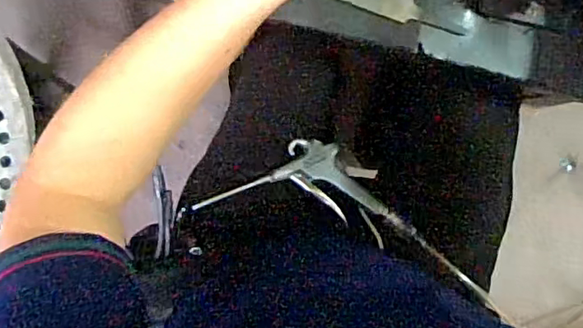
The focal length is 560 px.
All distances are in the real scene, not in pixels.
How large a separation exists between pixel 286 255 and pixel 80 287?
20.3cm

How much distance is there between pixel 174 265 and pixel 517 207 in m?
0.915

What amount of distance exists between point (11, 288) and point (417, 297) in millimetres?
383

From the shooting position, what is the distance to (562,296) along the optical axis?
3.818 ft

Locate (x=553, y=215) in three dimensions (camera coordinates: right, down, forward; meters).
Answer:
(0.567, 0.111, 1.182)

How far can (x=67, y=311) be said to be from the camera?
19.49 inches

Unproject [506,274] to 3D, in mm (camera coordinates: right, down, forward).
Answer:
(486, 248, 1230)

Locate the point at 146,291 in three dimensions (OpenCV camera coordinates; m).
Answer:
(-0.137, 0.121, 0.531)

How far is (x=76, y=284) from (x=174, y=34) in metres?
0.280

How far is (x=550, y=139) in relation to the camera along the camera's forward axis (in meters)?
1.172

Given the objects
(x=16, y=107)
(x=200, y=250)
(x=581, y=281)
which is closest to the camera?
(x=16, y=107)

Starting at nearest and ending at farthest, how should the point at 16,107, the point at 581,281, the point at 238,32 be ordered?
the point at 238,32
the point at 16,107
the point at 581,281

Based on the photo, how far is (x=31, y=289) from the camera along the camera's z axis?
47.4 cm

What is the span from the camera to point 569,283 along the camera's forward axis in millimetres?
1159

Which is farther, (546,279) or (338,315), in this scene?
(546,279)

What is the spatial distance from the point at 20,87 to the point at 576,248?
1092mm

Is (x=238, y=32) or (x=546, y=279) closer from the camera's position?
(x=238, y=32)

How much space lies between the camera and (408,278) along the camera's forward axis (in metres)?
0.584

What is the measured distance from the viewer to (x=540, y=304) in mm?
1186

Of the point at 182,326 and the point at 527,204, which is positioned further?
the point at 527,204

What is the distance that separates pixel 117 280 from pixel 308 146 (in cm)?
24.3

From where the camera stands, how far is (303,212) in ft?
1.980

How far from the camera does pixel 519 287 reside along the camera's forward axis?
1213mm
